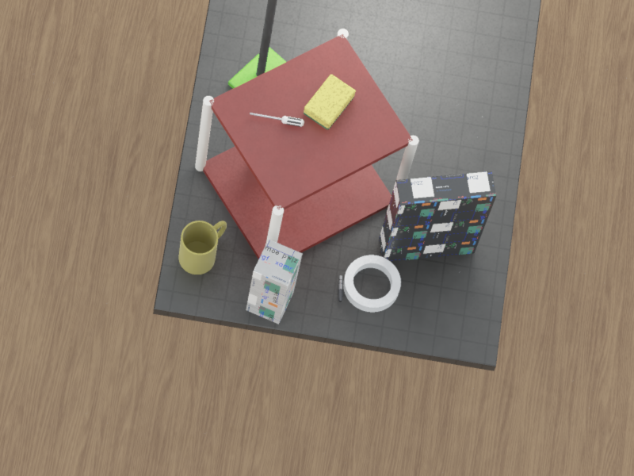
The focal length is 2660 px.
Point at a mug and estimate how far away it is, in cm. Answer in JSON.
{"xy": [200, 246], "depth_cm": 515.5}
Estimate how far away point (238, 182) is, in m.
5.204
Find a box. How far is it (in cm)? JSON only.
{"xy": [273, 281], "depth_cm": 493.6}
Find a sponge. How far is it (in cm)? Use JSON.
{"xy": [329, 101], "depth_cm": 494.4}
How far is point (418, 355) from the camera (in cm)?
512.5
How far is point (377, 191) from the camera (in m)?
5.225
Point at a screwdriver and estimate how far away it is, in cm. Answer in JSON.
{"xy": [285, 120], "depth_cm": 493.7}
